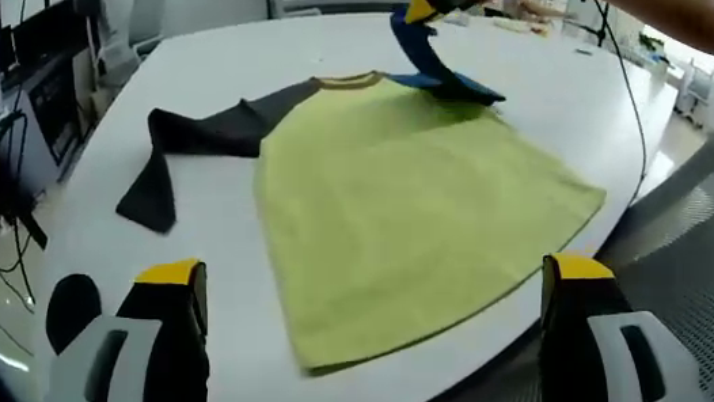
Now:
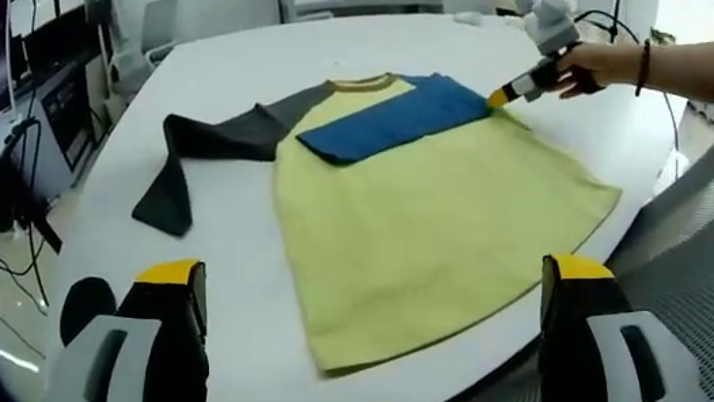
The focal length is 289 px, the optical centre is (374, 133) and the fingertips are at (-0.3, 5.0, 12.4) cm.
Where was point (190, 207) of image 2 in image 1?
[174, 203]
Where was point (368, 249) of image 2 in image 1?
[352, 247]
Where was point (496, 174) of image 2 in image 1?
[480, 174]
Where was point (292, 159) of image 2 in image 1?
[276, 156]
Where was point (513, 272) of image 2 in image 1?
[498, 271]
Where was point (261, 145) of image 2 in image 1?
[245, 142]
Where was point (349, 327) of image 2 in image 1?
[333, 326]
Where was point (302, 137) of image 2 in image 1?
[286, 134]
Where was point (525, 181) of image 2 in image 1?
[510, 181]
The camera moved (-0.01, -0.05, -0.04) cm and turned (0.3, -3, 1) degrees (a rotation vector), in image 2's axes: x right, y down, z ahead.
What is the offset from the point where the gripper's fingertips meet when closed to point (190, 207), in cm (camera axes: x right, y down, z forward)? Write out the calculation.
In image 1: (174, 203)
Lens distortion: too large to triangulate
Estimated depth ≈ 24.8 cm
Right of the camera ≈ -19.1 cm
Down from the camera ≈ 7.7 cm
From the fingertips = (right, down, depth) − fingertips = (-19.1, 7.7, 24.8) − (-0.3, 5.0, 12.4) = (-18.8, 2.7, 12.4) cm
Between the fingers? no
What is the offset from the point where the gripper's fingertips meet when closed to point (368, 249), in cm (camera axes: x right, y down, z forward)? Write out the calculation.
In image 1: (352, 247)
Lens distortion: small
With the camera's turn undone = (352, 247) rotated by (-0.3, 3, -1) degrees = (369, 249)
Disparity in x = 369 − 368 = 1 px, too small to triangulate
Estimated depth ≈ 22.3 cm
Right of the camera ≈ -0.5 cm
Down from the camera ≈ 9.5 cm
From the fingertips = (right, down, depth) − fingertips = (-0.5, 9.5, 22.3) − (-0.3, 5.0, 12.4) = (-0.2, 4.5, 9.9) cm
Between the fingers? no
